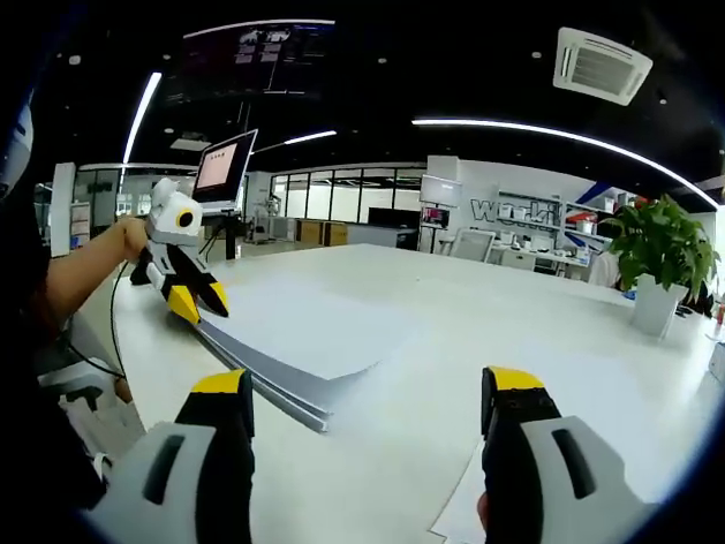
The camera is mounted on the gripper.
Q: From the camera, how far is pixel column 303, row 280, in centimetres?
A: 51.8 cm.
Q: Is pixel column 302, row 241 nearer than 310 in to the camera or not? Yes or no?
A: Yes.
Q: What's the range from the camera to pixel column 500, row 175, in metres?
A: 4.304 m.
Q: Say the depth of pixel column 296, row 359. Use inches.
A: 9.0 in.
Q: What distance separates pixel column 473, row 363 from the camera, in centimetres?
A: 23.7 cm.
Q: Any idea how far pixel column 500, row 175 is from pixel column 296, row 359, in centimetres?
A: 550.9 cm.
